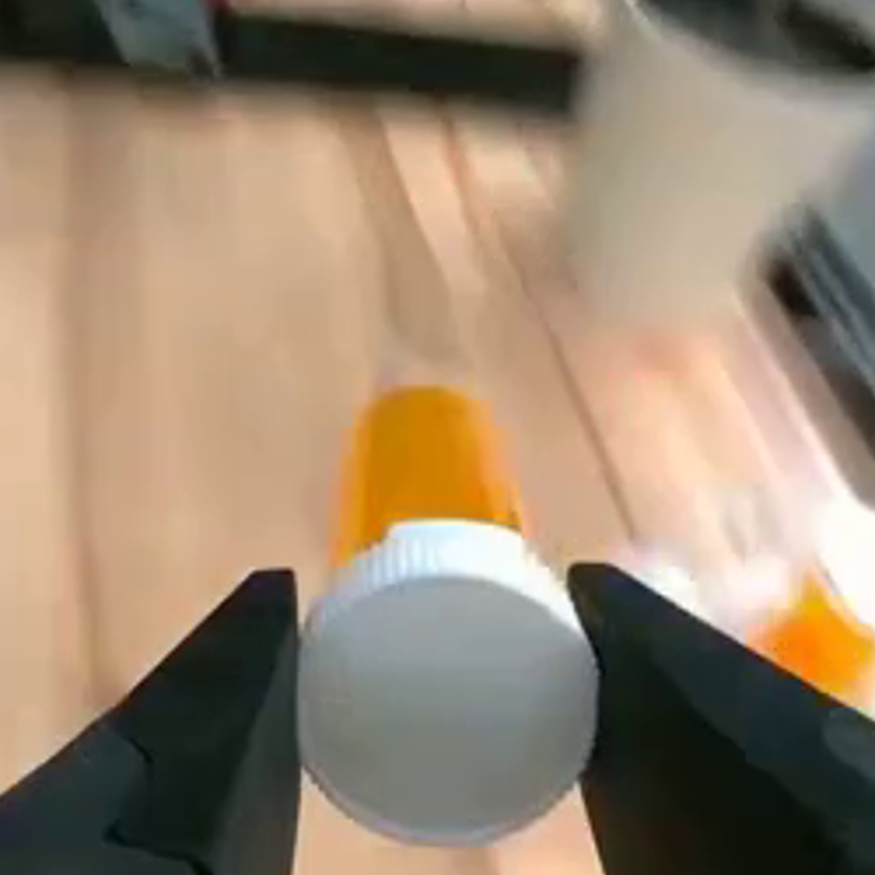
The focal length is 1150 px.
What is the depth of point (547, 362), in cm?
51.3
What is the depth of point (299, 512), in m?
0.425
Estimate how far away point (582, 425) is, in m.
0.488
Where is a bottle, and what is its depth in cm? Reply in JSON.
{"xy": [442, 649], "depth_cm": 9.0}
